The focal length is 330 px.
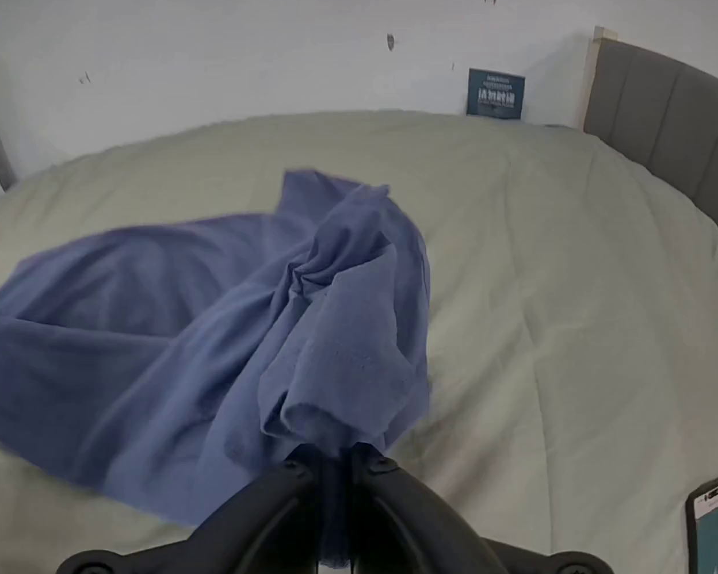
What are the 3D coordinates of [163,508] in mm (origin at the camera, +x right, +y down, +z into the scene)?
(-123, 141, 151)

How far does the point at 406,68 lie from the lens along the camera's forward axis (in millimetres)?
777

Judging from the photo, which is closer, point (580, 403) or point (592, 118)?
point (580, 403)

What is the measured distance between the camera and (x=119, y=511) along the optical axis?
0.485 ft

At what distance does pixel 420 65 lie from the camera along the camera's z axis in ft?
2.525

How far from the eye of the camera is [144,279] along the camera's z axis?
0.289 m

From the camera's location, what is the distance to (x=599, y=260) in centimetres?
31.7

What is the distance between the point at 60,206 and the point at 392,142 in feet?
2.318

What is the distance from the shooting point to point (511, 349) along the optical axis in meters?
0.245

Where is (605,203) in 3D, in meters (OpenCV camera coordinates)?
(0.384, -0.135, 0.408)

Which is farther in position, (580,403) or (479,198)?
(479,198)

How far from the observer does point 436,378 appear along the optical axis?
230 mm

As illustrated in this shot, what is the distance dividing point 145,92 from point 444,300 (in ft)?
3.523

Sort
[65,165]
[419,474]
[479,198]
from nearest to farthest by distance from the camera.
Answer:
[419,474] < [479,198] < [65,165]

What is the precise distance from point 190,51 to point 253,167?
601mm

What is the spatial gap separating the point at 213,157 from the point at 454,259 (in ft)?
1.630

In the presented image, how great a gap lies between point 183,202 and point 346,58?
63.7cm

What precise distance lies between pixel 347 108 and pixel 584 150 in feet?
2.064

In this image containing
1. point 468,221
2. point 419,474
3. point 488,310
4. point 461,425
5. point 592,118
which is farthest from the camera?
point 592,118

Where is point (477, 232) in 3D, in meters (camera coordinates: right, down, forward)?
(0.134, -0.062, 0.352)

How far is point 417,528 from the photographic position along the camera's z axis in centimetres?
5.8

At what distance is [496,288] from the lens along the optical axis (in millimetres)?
291
